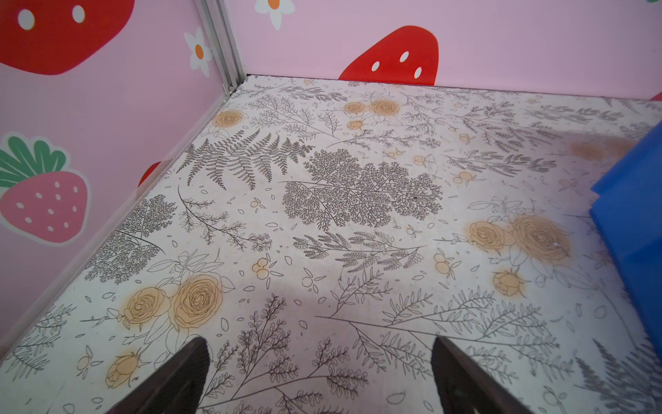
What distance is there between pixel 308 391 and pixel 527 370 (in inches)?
5.29

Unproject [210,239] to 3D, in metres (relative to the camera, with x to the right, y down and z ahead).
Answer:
(-0.100, 0.019, 0.209)

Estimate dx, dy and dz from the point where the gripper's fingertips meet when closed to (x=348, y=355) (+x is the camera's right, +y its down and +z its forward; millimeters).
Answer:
(18, 34, 57)

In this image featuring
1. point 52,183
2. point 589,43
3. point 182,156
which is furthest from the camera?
point 589,43

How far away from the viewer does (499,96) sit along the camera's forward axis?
31.8 centimetres

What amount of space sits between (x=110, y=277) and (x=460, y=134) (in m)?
0.379

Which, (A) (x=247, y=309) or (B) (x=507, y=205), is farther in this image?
(B) (x=507, y=205)

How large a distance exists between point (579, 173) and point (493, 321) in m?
0.190

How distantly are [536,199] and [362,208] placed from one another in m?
0.161

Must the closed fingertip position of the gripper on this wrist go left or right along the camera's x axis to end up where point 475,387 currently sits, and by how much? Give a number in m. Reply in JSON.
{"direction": "right", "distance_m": 0.046}

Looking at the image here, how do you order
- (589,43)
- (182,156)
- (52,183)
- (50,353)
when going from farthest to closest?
(589,43)
(182,156)
(52,183)
(50,353)

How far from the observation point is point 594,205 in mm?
198

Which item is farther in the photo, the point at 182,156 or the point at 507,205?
the point at 182,156

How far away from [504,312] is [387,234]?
0.309 feet

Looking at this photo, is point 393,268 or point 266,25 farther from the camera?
point 266,25

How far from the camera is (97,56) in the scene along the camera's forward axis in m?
0.239

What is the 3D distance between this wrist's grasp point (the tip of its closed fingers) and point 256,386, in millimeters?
80

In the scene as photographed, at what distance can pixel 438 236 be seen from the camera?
198 millimetres

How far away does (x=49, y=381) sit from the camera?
152 millimetres

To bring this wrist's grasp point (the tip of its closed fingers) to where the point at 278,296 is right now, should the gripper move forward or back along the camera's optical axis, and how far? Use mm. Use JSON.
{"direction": "forward", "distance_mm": 82}

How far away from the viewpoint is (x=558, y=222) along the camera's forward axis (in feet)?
0.654

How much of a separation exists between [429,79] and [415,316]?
0.364 meters

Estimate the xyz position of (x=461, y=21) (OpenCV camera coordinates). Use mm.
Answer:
(192, -250, 317)

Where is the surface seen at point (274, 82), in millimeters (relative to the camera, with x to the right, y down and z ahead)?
(-77, -206, 379)

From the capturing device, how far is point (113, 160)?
26.5 centimetres

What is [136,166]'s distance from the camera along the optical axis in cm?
29.1

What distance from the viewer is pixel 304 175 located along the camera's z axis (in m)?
0.251
